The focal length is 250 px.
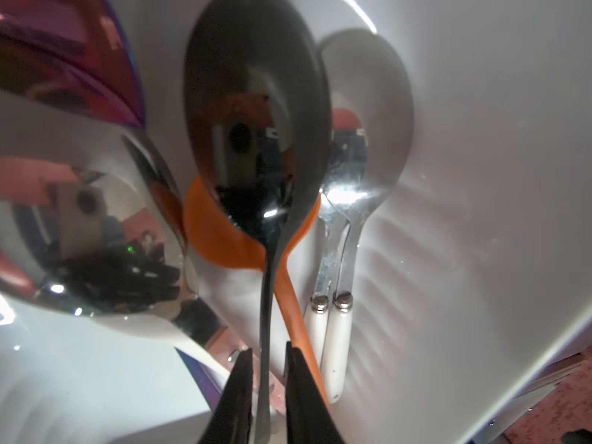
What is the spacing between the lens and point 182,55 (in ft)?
0.200

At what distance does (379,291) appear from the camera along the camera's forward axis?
0.387 ft

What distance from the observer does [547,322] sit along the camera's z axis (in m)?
0.066

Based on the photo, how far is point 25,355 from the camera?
0.080 m

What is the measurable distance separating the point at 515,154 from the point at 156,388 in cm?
16.5

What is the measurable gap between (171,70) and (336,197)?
0.061 meters

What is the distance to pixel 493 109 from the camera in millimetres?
67

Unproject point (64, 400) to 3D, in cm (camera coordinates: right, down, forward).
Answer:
(-10.1, 7.3, 9.9)

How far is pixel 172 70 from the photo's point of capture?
6.2 centimetres

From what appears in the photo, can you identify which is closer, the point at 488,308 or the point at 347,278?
the point at 488,308

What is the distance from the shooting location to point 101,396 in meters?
0.109

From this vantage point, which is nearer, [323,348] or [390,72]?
[390,72]

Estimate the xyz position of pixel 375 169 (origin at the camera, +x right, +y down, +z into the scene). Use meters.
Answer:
(0.027, -0.017, 0.089)

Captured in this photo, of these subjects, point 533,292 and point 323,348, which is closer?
point 533,292

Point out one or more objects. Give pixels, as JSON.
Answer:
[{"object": "orange spoon", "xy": [222, 238]}, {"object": "dark shiny spoon", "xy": [256, 115]}, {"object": "big silver spoon", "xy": [53, 230]}]

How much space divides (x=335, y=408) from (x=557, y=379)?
601mm

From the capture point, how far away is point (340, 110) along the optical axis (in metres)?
0.076

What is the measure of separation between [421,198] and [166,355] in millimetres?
125
